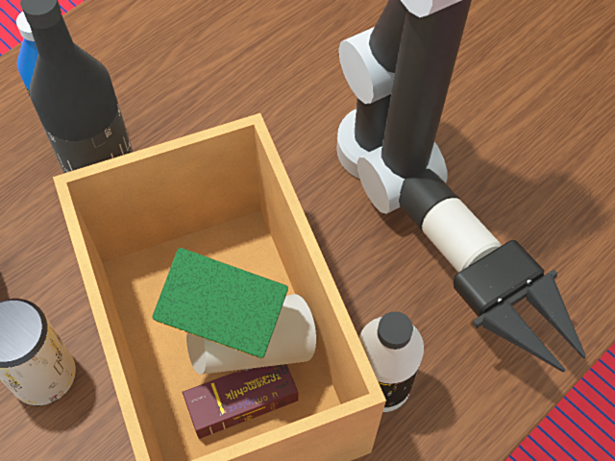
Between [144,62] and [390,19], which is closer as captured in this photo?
[390,19]

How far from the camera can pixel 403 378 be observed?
2.621ft

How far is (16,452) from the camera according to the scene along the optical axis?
2.831ft

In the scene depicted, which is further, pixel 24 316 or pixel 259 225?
pixel 259 225

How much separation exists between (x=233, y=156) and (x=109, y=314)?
199mm

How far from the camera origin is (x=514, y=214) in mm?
990

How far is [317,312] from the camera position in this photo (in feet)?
2.749

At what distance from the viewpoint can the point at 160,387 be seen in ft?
2.924

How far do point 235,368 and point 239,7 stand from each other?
0.513 metres

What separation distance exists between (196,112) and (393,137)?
0.935 ft

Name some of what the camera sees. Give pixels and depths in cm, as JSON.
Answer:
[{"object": "bottle", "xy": [393, 355], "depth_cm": 77.7}, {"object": "can", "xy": [33, 354], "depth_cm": 78.5}]

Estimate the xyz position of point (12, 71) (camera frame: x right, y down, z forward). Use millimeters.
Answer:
(-357, -192, 1078)

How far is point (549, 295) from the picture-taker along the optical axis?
83.5cm

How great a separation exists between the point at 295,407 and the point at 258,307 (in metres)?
0.152

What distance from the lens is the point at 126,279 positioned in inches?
37.25

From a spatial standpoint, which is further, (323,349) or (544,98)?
(544,98)

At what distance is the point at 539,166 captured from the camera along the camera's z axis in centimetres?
102.0

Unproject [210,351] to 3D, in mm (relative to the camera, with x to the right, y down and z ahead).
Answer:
(-86, 109, 797)
